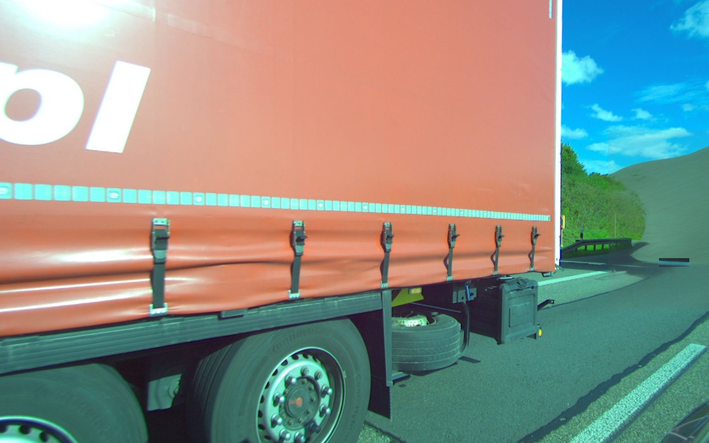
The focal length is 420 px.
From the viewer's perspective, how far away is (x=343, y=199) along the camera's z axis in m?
2.96

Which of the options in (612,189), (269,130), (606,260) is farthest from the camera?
(612,189)

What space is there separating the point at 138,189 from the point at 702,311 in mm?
9132

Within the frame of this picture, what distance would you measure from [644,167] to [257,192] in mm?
15359

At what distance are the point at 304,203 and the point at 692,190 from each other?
54.6ft

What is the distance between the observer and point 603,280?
11316 mm

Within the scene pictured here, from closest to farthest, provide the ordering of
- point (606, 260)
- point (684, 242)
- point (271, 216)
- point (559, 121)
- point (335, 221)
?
point (271, 216), point (335, 221), point (559, 121), point (684, 242), point (606, 260)

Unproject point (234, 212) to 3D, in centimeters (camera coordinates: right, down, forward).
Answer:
(-63, -5, 220)

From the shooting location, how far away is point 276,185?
7.87ft

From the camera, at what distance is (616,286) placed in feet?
33.5

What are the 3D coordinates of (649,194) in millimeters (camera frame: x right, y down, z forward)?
(9970, -867, 14743)

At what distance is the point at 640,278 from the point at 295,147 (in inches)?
499

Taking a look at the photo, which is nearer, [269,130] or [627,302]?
[269,130]

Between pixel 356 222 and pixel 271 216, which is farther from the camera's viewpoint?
pixel 356 222

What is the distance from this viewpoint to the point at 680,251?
1318 cm

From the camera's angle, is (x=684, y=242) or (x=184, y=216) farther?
(x=684, y=242)

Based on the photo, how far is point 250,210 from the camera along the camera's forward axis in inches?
88.2

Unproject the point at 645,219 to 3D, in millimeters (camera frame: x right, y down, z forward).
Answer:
(9184, -57, 13788)

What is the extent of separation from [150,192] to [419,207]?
79.1 inches

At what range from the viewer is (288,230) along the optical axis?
208 centimetres

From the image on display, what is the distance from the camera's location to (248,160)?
2.41m

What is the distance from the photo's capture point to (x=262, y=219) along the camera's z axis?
2387 millimetres

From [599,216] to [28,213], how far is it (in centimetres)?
4229
